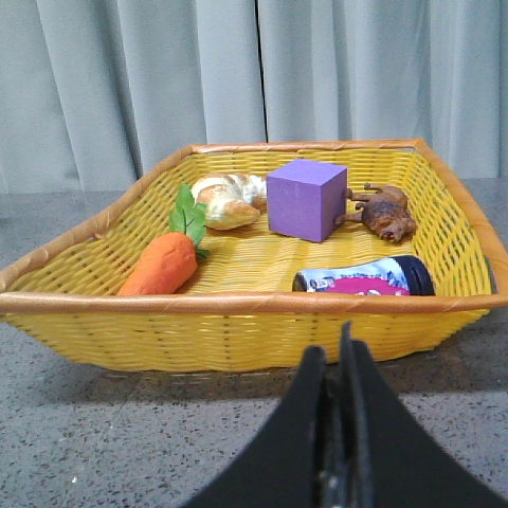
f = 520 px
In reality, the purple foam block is 7.7 centimetres wide.
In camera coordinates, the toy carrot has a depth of 38.6 centimetres.
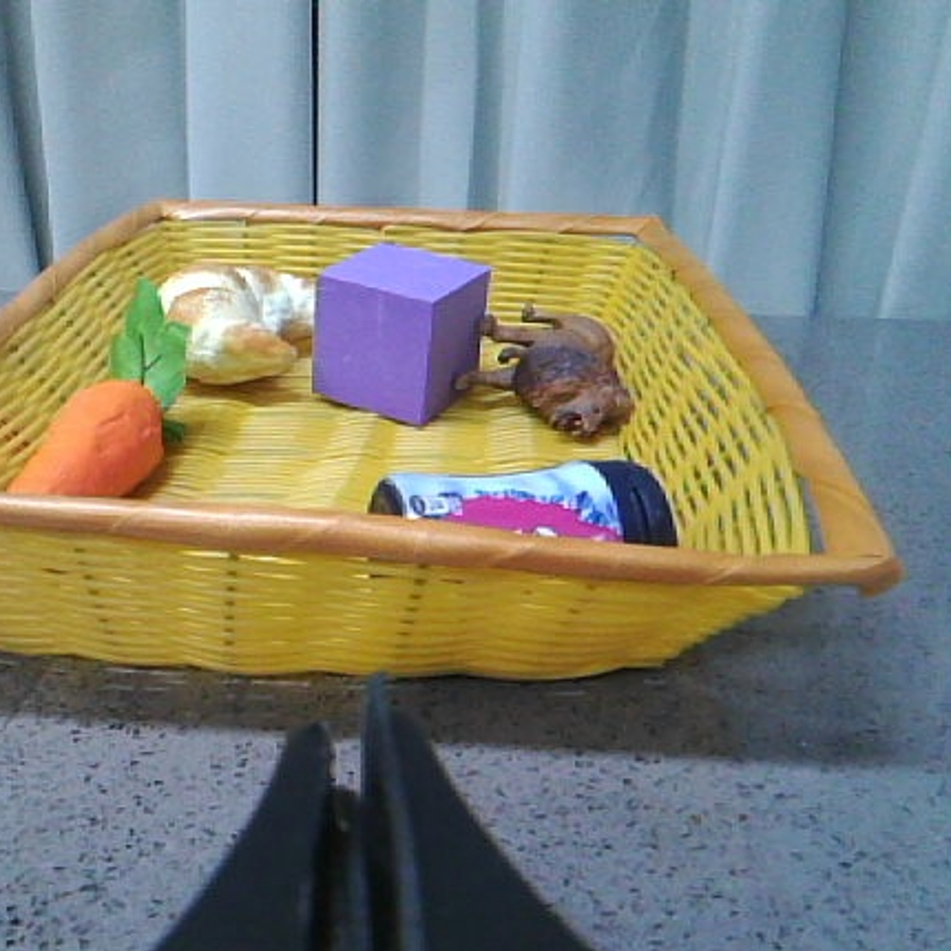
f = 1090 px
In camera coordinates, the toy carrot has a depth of 38.6 centimetres.
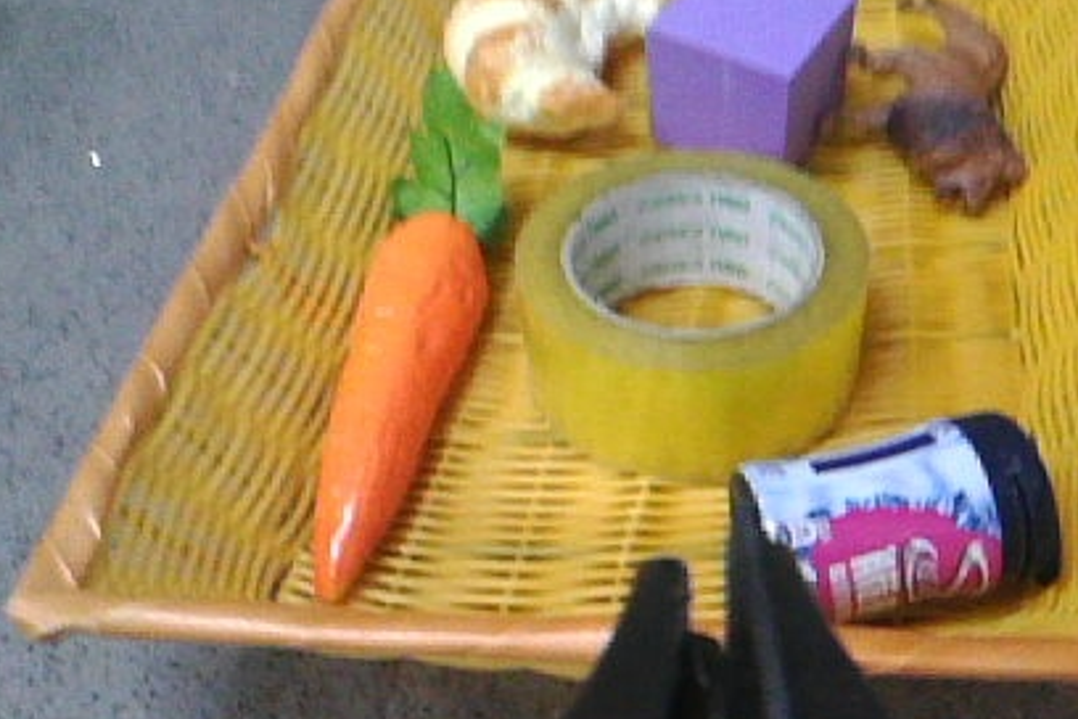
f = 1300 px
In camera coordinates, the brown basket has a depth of 42.1 centimetres.
